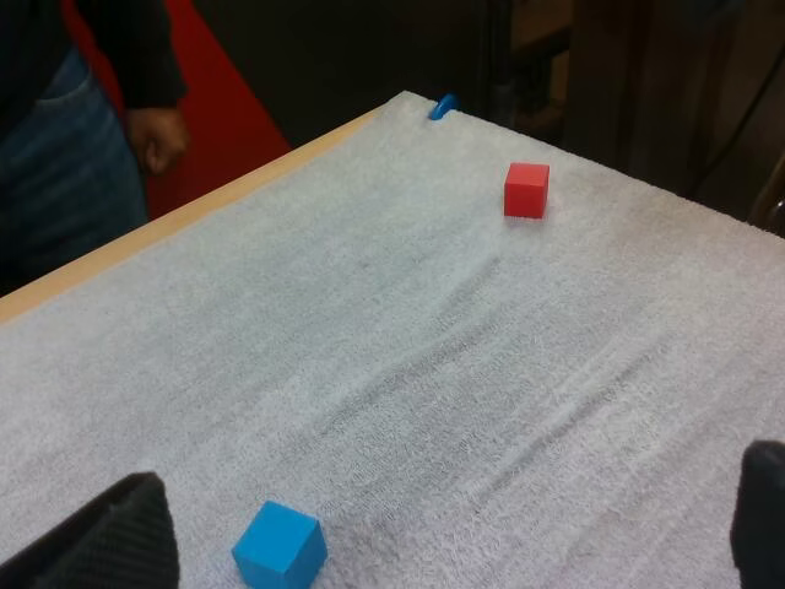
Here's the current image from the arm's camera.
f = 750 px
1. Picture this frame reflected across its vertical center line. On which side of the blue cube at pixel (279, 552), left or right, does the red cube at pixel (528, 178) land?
left
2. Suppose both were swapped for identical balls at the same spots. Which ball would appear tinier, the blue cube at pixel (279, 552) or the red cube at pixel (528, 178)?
the red cube
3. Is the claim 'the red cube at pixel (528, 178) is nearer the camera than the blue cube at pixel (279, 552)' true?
no
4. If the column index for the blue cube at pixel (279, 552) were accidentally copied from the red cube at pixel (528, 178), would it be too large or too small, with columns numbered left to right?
too large
